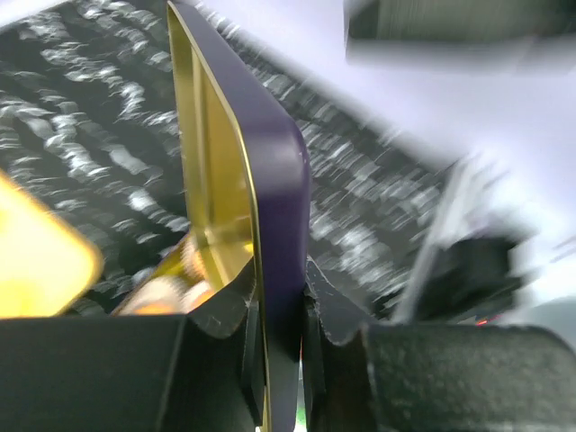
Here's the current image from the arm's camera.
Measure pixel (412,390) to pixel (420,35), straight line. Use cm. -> 12.8 centimetres
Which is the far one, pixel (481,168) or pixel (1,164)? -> pixel (481,168)
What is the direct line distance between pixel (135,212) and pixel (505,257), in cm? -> 43.2 centimetres
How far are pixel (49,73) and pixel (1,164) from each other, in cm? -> 16.5 centimetres
